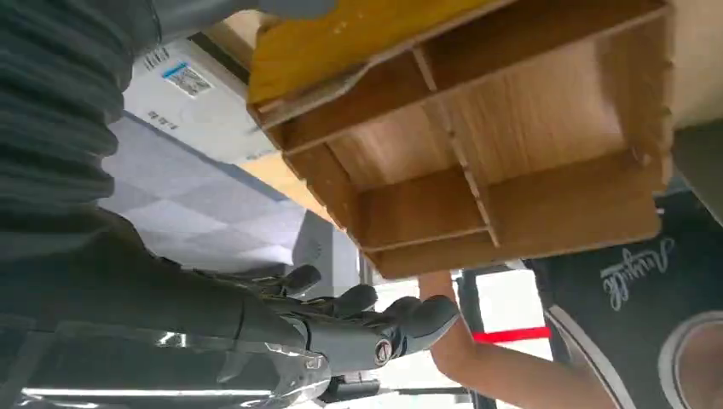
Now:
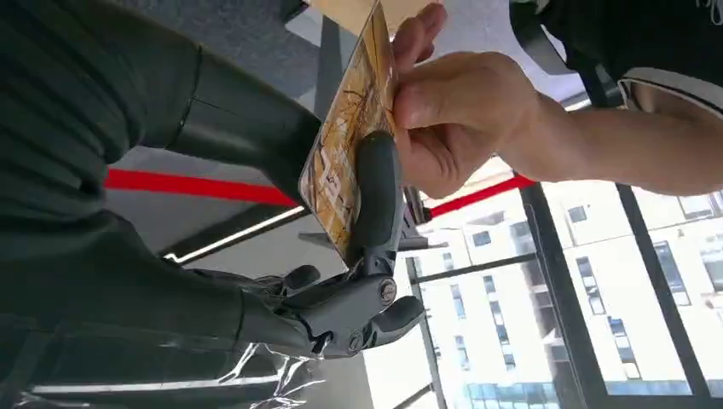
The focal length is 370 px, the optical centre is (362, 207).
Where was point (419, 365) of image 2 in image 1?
out of view
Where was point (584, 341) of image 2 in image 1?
out of view
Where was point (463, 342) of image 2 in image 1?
out of view
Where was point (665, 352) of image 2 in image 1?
out of view
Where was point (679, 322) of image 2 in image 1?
out of view
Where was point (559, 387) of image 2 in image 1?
out of view
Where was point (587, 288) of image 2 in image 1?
out of view
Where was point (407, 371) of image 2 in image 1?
out of view
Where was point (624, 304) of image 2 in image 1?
out of view
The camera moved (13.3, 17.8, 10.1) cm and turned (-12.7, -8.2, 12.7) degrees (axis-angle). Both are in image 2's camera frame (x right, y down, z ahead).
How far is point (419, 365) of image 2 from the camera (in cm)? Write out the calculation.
Match in image 1: out of view, so can't triangulate
Depth ≈ 337.5 cm
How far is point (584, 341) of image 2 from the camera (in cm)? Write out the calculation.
Match in image 1: out of view, so can't triangulate
Depth ≈ 270.5 cm
